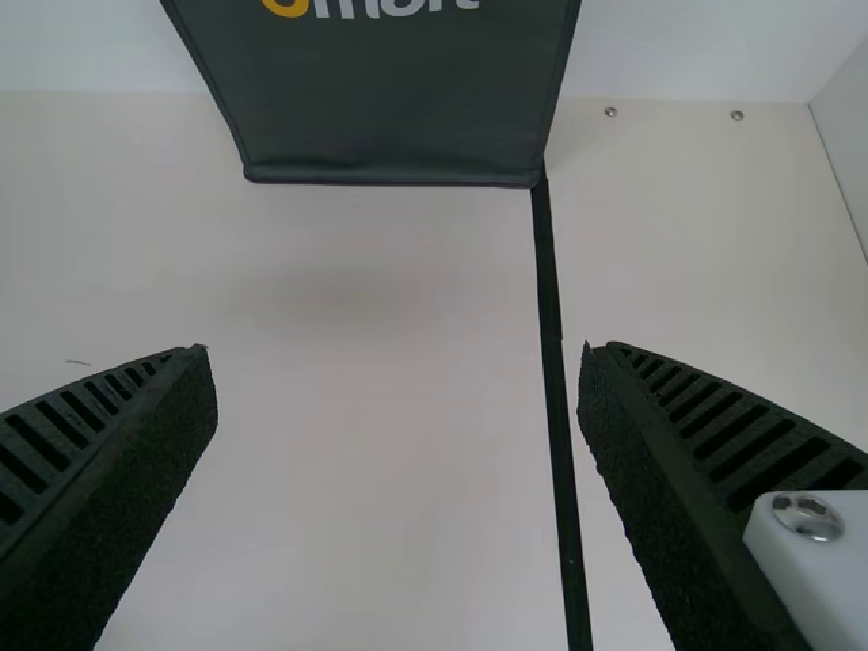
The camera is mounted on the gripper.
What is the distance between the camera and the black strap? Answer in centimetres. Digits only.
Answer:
38.7
